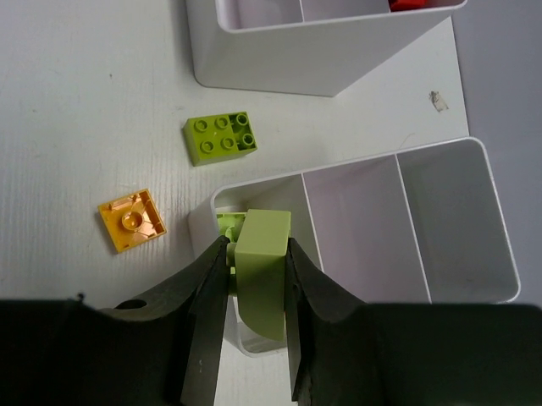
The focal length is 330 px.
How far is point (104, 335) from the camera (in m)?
0.04
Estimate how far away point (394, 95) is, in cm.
36.3
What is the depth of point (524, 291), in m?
0.36
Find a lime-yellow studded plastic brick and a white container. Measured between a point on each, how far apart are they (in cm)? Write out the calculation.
Lime-yellow studded plastic brick: pixel (217, 139), depth: about 24.6 cm
White container: pixel (303, 46), depth: about 22.7 cm
Offset across the image: about 8.7 cm
Depth offset = 24.6 - 22.7 = 1.9 cm
Straight-line distance = sqrt(offset across the image^2 + depth offset^2) = sqrt(8.7^2 + 1.9^2) = 8.9 cm
